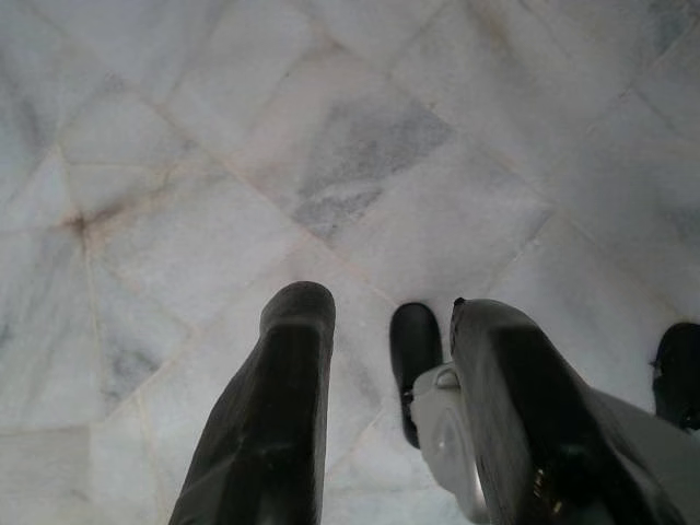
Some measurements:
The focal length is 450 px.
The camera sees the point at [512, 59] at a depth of 64.8 centimetres.
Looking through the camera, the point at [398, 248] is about 65.4 centimetres away.
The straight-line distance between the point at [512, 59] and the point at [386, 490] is 65.7 centimetres.
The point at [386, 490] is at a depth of 64.3 centimetres.
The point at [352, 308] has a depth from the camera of 65.8 centimetres.
